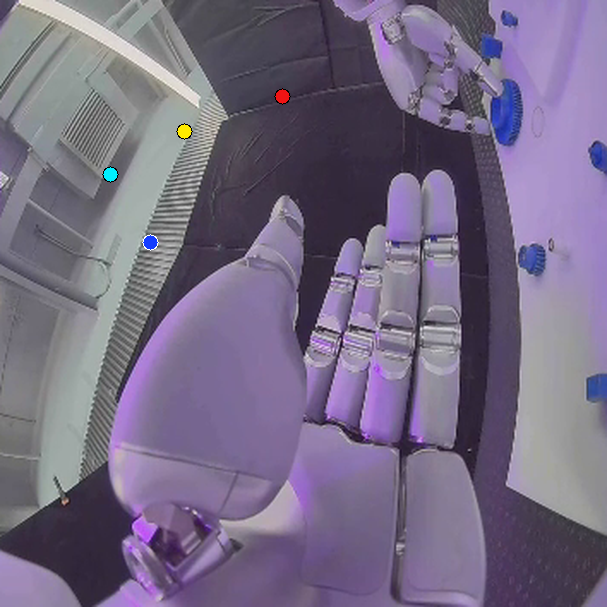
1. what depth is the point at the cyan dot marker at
1.47 metres
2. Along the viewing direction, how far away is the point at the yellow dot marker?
1.46 metres
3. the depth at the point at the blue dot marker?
1.22 metres
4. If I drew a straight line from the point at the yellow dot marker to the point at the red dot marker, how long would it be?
0.90 metres
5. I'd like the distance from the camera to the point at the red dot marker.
1.10 metres
